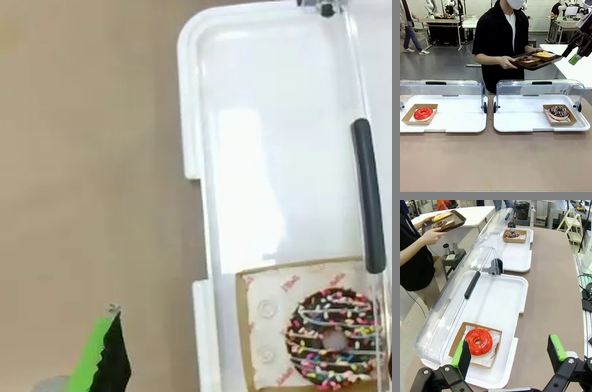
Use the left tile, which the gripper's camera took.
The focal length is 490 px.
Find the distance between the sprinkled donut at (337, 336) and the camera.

41.4 centimeters

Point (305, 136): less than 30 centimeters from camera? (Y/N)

N

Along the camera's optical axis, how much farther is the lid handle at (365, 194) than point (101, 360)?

15.6 centimeters

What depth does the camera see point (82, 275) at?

50.0 centimeters

